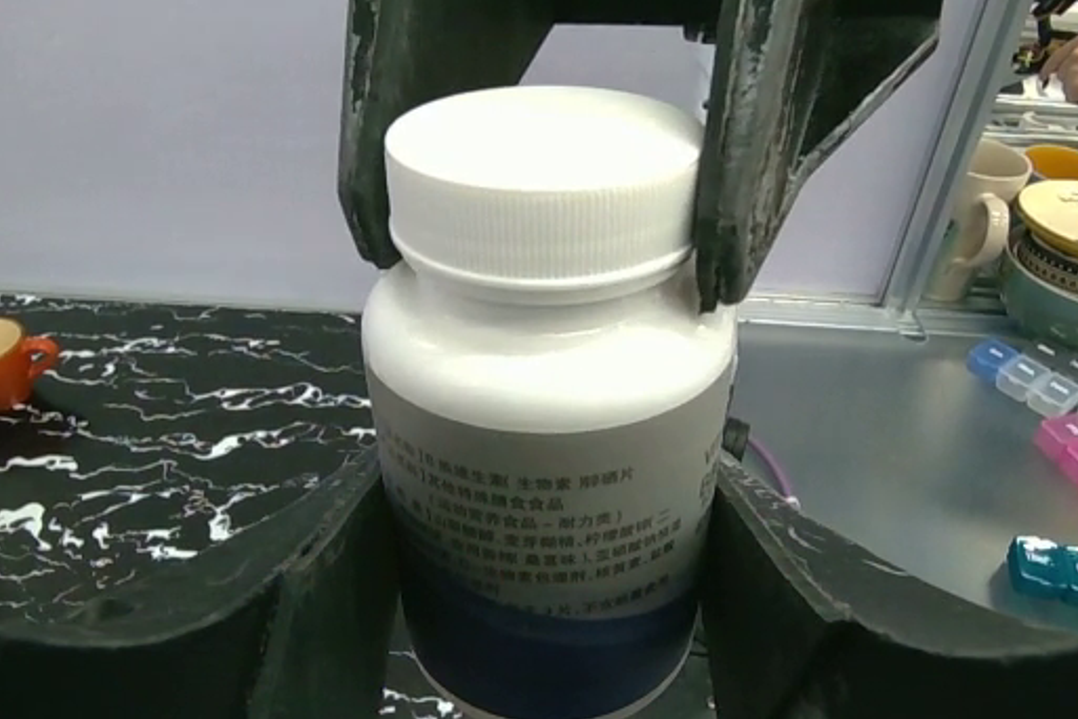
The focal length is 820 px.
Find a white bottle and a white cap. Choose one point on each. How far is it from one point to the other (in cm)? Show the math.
White bottle: at (551, 373), depth ≈ 9.3 cm
White cap: at (520, 186), depth ≈ 8.5 cm
Difference across the image ≈ 2.0 cm
Depth difference = 9.3 - 8.5 = 0.8 cm
Straight-line distance = √(difference across the image² + depth difference²) = √(2.0² + 0.8²) = 2.2 cm
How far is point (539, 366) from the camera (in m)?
0.094
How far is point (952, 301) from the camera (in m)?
0.802
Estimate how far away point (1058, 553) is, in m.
0.535
